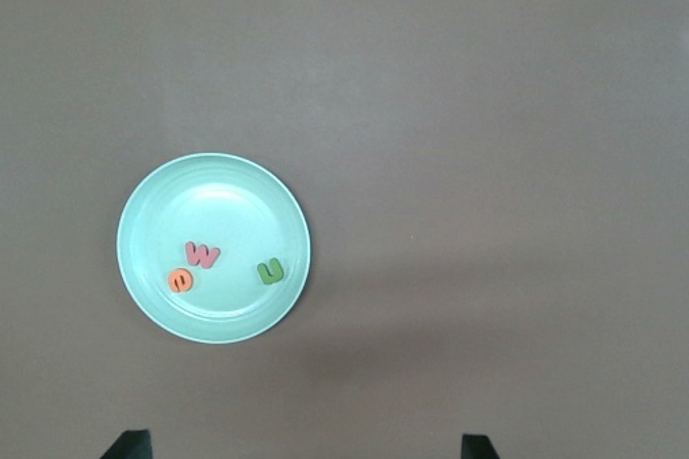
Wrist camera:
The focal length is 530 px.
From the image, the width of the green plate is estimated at 19.9 centimetres.
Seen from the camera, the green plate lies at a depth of 54.9 centimetres.
